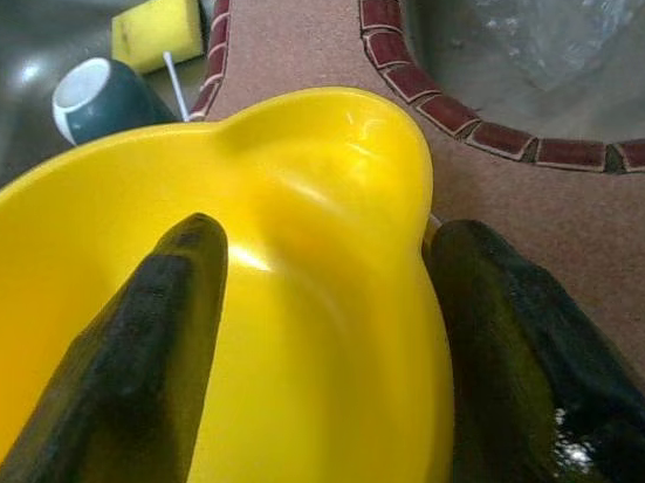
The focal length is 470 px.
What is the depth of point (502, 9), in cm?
31.2
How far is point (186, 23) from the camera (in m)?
0.450
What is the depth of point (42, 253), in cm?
12.6
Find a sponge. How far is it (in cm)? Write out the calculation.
Pixel: (163, 25)
Opposite edges: (111, 46), (200, 17)
Apparent span = sqrt((200 - 111)^2 + (46 - 17)^2) = 94 px
True span: about 9.8 cm
Distance from the camera = focal length * true span / apparent span = 470 * 9.8 / 94 = 49.0 cm
